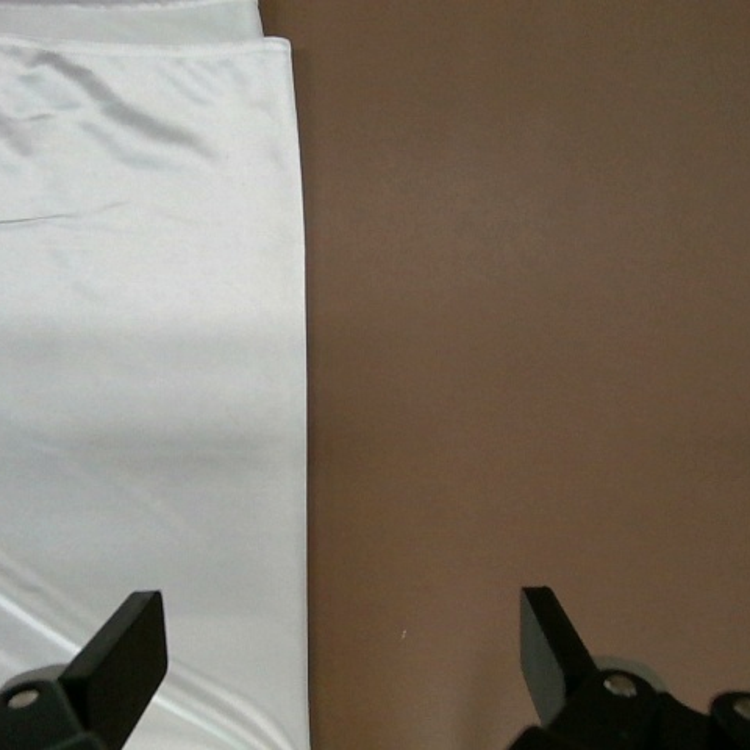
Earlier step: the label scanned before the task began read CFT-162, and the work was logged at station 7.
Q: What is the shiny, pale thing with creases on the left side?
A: It is a piece of folded, satiny fabric.
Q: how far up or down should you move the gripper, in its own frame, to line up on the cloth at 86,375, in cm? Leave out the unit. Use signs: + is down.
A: -2.0
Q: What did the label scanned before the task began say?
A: CFT-162
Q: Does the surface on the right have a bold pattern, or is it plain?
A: Plain, with no bold pattern
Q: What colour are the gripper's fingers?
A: Black
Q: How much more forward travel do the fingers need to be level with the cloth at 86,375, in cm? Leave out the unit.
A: 36.4
